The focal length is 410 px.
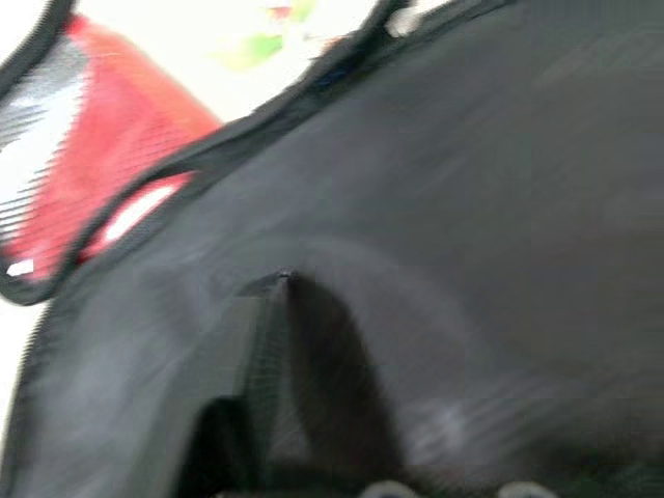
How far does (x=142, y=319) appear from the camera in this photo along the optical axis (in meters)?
0.12

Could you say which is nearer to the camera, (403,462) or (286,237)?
(403,462)

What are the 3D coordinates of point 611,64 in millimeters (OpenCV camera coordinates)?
(73, -47, 104)

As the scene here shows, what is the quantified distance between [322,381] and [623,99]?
102 mm

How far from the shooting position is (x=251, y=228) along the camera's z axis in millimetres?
115

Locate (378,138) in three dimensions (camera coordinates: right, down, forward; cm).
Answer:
(1.4, -2.9, 11.0)

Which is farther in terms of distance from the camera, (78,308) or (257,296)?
(78,308)

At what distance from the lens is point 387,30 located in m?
0.12

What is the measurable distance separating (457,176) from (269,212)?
5.1 cm

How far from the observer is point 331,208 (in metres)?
0.11

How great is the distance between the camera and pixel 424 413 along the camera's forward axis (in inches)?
3.41

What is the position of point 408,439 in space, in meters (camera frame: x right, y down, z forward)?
(0.017, 0.040, 0.085)

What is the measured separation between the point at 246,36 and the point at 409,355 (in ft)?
0.54

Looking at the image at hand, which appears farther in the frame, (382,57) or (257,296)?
(382,57)

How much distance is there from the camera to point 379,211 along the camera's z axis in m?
0.10

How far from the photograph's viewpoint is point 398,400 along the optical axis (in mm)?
88

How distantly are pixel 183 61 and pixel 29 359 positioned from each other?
5.53 inches

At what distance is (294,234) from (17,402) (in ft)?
0.33

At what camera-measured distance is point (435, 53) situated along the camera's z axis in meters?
0.11

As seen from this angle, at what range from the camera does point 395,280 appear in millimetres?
96

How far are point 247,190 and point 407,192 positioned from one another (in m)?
0.05
